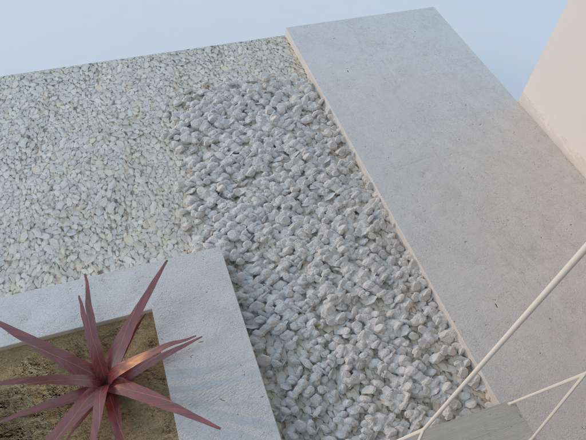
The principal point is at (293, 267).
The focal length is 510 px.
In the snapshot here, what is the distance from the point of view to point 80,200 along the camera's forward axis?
2.43 metres

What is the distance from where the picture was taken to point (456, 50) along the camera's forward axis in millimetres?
3204

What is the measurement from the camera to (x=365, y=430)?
6.02 feet

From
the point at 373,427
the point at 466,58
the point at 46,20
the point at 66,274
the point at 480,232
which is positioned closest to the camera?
the point at 373,427

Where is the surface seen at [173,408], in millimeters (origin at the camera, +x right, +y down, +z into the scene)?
(-391, 458, 1649)

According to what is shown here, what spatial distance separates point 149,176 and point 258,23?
104 inches

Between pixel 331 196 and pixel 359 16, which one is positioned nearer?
pixel 331 196

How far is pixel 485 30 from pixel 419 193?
9.92 feet

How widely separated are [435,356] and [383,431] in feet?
1.27

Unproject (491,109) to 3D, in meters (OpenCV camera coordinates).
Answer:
(1.14, -0.90, 2.89)

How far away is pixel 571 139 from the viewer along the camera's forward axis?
8.64ft

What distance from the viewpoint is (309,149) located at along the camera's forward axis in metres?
2.65

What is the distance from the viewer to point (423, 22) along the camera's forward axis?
3.37 m

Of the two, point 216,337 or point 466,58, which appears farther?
point 466,58

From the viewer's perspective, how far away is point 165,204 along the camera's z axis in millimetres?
2440

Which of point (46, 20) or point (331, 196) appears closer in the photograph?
point (331, 196)

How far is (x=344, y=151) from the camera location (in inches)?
105

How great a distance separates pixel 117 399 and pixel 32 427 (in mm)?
292

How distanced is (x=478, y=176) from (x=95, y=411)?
2.07 meters

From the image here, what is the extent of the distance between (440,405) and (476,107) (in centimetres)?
180

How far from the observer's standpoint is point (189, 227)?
234cm

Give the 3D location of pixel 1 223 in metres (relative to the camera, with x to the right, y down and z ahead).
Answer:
(-1.34, -0.21, 2.33)

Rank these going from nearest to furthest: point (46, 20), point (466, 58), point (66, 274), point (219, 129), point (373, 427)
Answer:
point (373, 427) → point (66, 274) → point (219, 129) → point (466, 58) → point (46, 20)
